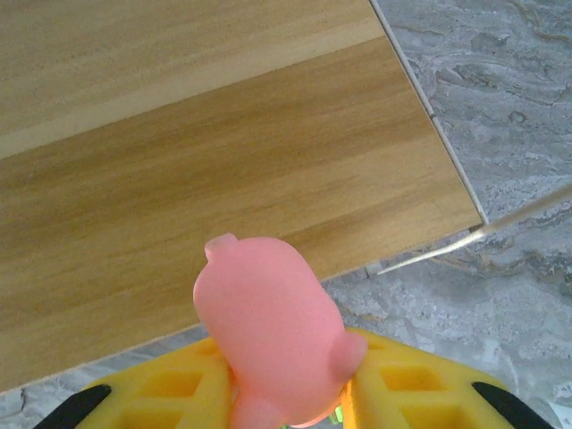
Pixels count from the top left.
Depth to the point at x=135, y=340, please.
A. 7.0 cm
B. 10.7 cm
B
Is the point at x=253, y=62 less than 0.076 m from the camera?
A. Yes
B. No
B
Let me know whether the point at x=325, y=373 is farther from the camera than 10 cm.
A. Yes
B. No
B
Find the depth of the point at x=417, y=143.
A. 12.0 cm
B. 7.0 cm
A
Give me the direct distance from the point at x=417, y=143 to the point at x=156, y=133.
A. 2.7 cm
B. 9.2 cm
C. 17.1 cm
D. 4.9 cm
B
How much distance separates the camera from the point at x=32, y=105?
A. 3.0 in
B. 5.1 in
B
